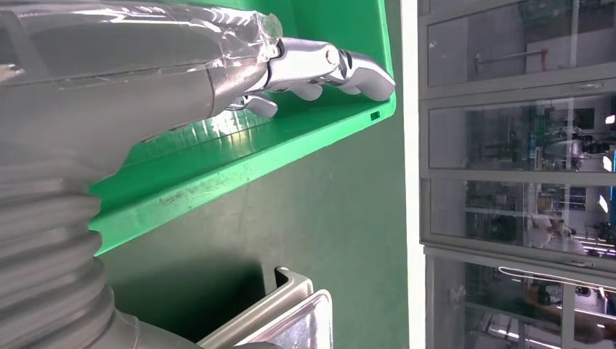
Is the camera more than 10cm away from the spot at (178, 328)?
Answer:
yes
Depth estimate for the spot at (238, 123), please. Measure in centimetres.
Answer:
34.3cm
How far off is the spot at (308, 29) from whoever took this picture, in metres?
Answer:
0.392m
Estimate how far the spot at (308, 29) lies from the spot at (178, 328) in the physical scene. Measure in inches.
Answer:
14.5in
